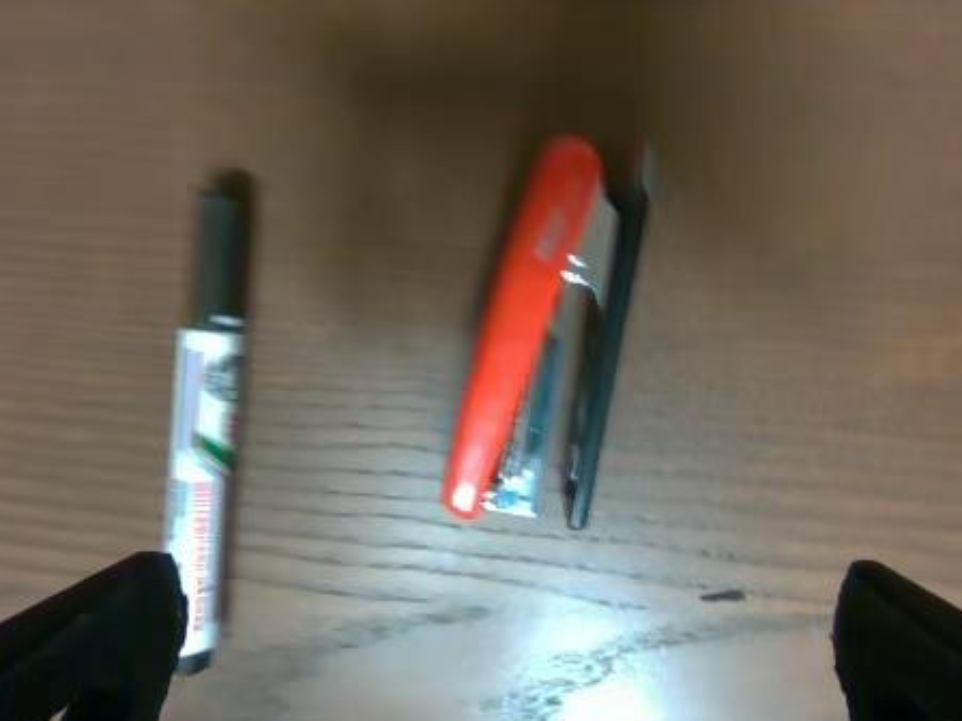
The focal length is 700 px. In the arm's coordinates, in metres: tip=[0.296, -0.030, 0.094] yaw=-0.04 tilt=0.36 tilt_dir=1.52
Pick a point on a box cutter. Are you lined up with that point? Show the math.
Box cutter: at (535, 402)
Spot straight below the gripper: (497, 444)
Gap right in the picture ≈ 0.011 m
Gap up in the picture ≈ 0.011 m
Picture right, in the arm's axes = (cos(yaw), sin(yaw)) = (cos(-0.04), sin(-0.04)) = (0.999, -0.040)
Picture up, in the arm's axes = (-sin(yaw), cos(yaw)) = (0.040, 0.999)
Move = gap right · picture right + gap up · picture up = 0.011 · (0.999, -0.040) + 0.011 · (0.040, 0.999) = (0.011, 0.011) m
Target = tip + move = (0.296, -0.030) + (0.011, 0.011) = (0.307, -0.019) m
Length of the move = √(0.011² + 0.011²) = 0.016 m
Lined up (within 0.02 m)? 0.016 < 0.02, so yes
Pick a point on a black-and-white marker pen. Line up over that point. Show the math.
Black-and-white marker pen: at (211, 335)
Spot straight below the gripper: (497, 444)
Gap right in the picture ≈ -0.076 m
Gap up in the picture ≈ 0.028 m
Picture right, in the arm's axes = (cos(yaw), sin(yaw)) = (cos(-0.04), sin(-0.04)) = (0.999, -0.040)
Picture up, in the arm's axes = (-sin(yaw), cos(yaw)) = (0.040, 0.999)
Move = gap right · picture right + gap up · picture up = -0.076 · (0.999, -0.040) + 0.028 · (0.040, 0.999) = (-0.075, 0.031) m
Target = tip + move = (0.296, -0.030) + (-0.075, 0.031) = (0.221, 0.001) m
Length of the move = √((-0.075)² + 0.031²) = 0.081 m
Lined up before the move (within 0.02 m)? 0.081 ≥ 0.02, so no
